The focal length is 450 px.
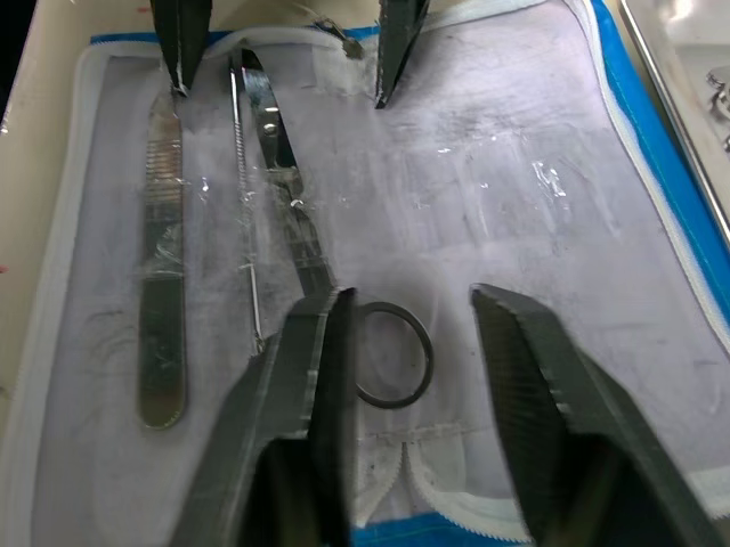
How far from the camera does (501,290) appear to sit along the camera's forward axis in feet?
0.315

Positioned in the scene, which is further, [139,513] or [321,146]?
[321,146]

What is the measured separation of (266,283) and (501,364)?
63mm

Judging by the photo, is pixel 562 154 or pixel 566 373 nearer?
pixel 566 373

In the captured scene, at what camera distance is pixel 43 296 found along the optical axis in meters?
0.115

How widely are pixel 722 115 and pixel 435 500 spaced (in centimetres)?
17.5

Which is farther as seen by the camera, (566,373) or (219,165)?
(219,165)

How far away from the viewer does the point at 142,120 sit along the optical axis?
0.138 m

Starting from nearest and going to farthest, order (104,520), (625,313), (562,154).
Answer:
(104,520)
(625,313)
(562,154)

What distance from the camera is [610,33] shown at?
0.163 meters

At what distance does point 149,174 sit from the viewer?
0.425 ft

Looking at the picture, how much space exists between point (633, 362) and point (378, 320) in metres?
0.064

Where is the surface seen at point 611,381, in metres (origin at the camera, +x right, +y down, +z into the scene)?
(0.036, 0.016, 0.064)

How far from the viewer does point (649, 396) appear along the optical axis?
0.106m

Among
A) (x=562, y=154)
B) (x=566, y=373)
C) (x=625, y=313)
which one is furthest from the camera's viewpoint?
(x=562, y=154)

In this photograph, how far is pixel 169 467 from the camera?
0.099 metres

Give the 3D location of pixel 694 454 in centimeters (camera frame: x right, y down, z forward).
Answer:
(7.6, 4.2, 10.1)

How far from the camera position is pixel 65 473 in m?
0.097

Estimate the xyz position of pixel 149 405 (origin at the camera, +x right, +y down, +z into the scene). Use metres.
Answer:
(-0.051, 0.032, 0.105)

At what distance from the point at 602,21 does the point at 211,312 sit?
0.569 feet

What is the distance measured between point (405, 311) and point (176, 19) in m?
0.117

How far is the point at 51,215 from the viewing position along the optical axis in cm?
12.5

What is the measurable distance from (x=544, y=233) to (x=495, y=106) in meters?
0.048
